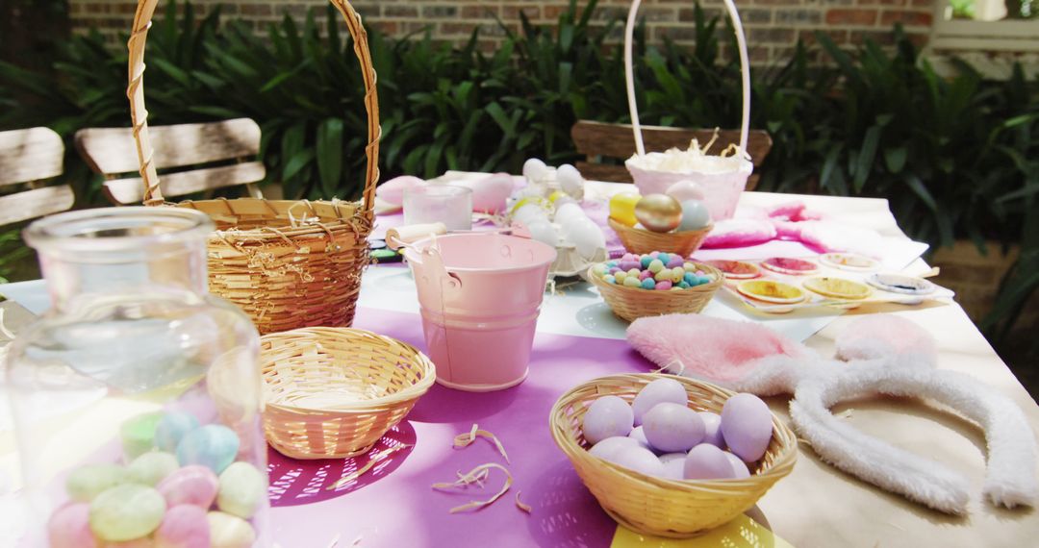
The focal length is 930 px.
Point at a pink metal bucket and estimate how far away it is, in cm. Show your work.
Location: (479, 305)
Edges: (477, 233), (481, 390)
Size in the image = √((481 - 477)² + (390 - 233)²) = 157 px
Real size ≈ 13.8 cm
Distance from the camera = focal length · real size / size in the image = 930 · 13.8 / 157 = 81.7 cm
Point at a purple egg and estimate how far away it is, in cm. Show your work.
Location: (746, 426)
Edges: (741, 393), (752, 460)
Size in the image = √((752 - 741)² + (460 - 393)²) = 68 px
Real size ≈ 4.8 cm
Distance from the camera = focal length · real size / size in the image = 930 · 4.8 / 68 = 65.6 cm
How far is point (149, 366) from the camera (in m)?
0.540
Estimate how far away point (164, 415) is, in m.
0.542
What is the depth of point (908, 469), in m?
0.671
